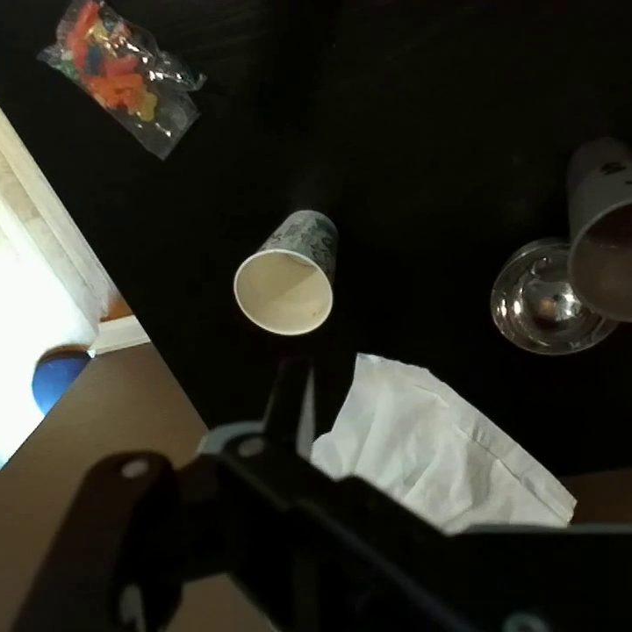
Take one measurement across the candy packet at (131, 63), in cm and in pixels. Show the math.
Real span ≈ 8.0 cm
Endpoints: (100, 105), (152, 36)
Apparent span = sqrt((152 - 100)^2 + (105 - 36)^2) = 86 px
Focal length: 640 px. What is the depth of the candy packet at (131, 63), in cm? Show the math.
Distance from the camera = focal length * real span / apparent span = 640 * 8.0 / 86 = 59.5 cm
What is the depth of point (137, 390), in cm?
140.3
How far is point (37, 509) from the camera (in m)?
1.159
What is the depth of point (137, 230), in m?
0.681
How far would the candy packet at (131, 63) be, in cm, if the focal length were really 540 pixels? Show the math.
Distance from the camera = focal length * real span / apparent span = 540 * 8.0 / 86 = 50.2 cm
